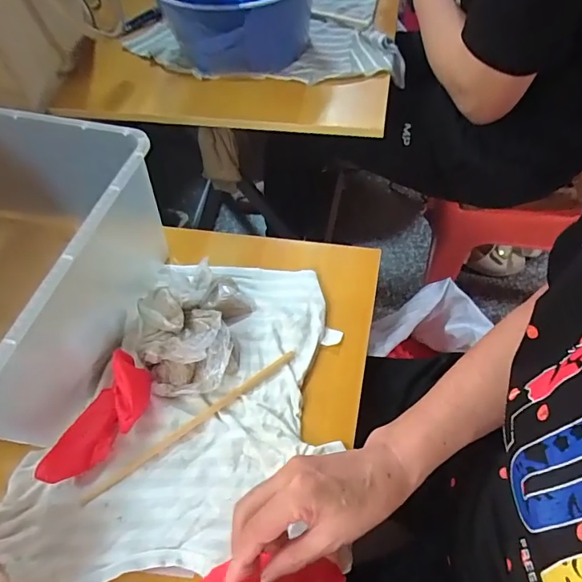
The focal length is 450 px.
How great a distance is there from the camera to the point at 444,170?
668 millimetres

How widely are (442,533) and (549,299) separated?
0.815ft

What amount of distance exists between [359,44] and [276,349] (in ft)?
1.571

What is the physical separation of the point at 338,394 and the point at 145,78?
1.741 feet

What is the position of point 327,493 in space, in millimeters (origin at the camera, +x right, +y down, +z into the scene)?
(26, 138, 296)

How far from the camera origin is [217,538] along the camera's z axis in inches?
14.64

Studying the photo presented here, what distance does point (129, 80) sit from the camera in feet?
2.224

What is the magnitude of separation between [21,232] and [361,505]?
557 millimetres

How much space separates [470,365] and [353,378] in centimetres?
12.2

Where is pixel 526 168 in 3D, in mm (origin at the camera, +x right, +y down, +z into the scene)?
(357, -182, 664)

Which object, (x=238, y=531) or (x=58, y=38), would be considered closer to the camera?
(x=238, y=531)

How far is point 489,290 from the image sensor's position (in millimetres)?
1055

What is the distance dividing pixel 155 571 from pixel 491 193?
2.174ft

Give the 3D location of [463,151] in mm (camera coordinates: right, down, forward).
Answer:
(252, -197, 646)

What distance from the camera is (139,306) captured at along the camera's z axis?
0.507 m

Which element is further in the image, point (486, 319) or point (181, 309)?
point (486, 319)

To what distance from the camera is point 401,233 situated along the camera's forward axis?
1.189 metres

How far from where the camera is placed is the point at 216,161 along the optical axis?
0.838m

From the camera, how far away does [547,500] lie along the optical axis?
228mm

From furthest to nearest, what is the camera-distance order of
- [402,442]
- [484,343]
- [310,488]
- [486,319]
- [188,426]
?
[486,319], [188,426], [484,343], [402,442], [310,488]

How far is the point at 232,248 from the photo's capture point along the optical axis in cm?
55.6

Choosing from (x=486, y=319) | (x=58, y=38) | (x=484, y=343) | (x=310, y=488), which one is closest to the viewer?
(x=310, y=488)

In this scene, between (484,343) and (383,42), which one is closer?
(484,343)
